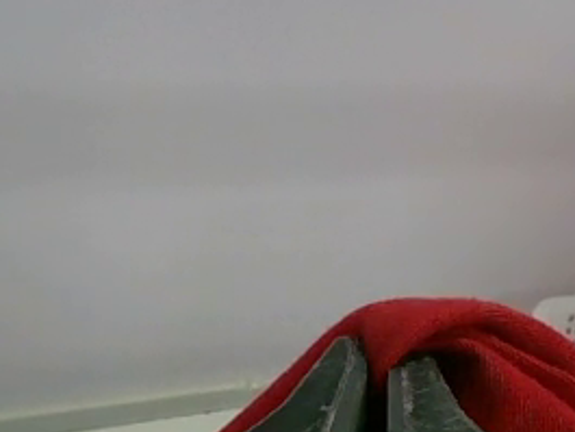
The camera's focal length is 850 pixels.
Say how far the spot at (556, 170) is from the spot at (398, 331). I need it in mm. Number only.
689
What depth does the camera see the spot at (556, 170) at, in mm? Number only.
777
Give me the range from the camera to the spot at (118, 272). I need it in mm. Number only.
703
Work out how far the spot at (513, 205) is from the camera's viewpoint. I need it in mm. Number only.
786
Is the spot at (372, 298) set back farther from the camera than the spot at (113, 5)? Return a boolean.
true
